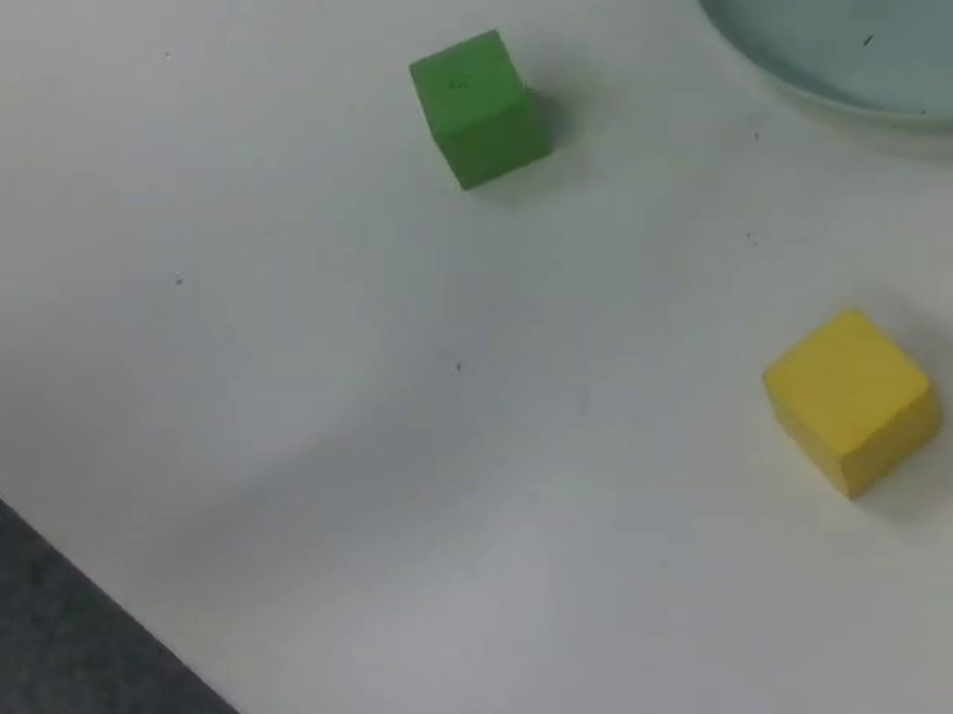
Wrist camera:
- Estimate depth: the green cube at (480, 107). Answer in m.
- 0.497 m from the camera.
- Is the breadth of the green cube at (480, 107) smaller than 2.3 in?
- Yes.
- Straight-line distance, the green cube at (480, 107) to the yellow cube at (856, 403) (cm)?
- 16.7 cm
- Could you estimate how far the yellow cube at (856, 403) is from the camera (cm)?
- 41.2 cm or so.
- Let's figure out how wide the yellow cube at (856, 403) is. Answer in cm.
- 3.9 cm or so.
